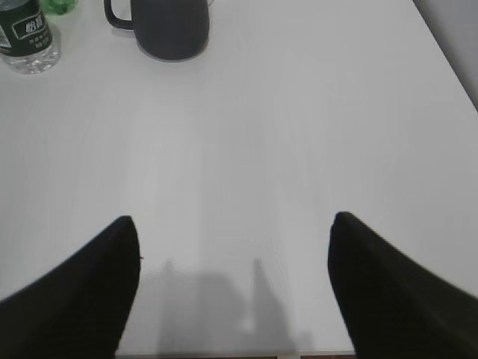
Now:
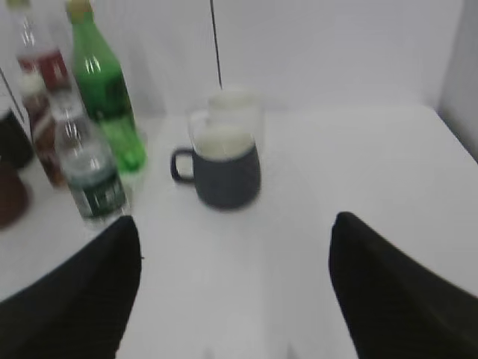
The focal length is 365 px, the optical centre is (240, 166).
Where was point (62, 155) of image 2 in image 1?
out of view
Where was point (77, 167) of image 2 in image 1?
out of view
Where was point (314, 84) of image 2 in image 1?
out of view
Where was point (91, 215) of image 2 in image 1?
[11, 51]
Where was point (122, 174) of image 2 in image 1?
[47, 14]
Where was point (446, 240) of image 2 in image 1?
[390, 97]
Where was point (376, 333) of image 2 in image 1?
on the gripper
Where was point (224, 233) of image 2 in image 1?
[168, 83]
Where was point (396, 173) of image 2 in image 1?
[352, 32]
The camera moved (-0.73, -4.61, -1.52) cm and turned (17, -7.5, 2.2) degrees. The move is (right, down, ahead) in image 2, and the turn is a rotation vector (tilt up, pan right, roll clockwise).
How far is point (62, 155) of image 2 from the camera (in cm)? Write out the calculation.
In image 1: out of view, so can't triangulate
Depth ≈ 39.6 cm
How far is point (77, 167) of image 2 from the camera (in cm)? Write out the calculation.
In image 1: out of view, so can't triangulate
Depth ≈ 39.9 cm
